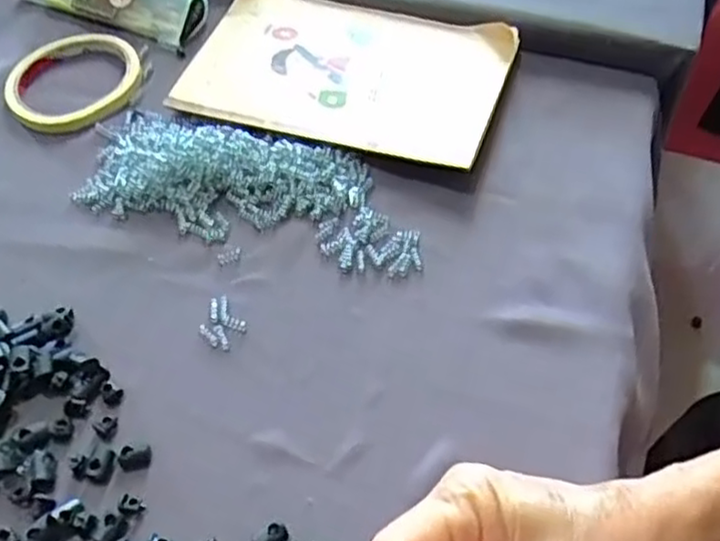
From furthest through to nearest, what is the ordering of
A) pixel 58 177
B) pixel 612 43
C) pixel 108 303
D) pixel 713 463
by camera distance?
pixel 612 43 → pixel 58 177 → pixel 108 303 → pixel 713 463

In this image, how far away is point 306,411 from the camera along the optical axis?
13.75 inches

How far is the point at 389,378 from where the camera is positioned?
0.357 meters

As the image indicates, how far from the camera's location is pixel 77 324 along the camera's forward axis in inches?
14.88

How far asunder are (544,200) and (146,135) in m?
0.255

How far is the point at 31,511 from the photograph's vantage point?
318mm

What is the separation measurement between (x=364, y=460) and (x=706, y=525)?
145 millimetres

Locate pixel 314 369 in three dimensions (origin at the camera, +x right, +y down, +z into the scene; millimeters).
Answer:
(-23, 50, 364)

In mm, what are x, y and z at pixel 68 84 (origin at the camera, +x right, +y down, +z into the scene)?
(-204, -130, 505)

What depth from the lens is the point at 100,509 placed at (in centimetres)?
31.7

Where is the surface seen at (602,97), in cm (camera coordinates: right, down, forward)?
(16.9, -12.0, 50.2)

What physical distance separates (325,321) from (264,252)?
61mm

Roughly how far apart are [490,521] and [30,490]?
0.681 feet

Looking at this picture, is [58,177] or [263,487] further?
[58,177]

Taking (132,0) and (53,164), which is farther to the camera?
(132,0)

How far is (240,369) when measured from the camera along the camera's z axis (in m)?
0.367

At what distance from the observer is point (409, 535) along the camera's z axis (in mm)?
250

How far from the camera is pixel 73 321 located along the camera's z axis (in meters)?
0.379

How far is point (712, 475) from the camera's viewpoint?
0.900 feet

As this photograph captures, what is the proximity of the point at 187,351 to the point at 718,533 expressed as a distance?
0.254m

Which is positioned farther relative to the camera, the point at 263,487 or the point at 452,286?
the point at 452,286

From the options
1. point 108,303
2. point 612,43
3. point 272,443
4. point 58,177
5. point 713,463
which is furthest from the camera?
point 612,43

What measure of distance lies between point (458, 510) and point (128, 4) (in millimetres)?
464
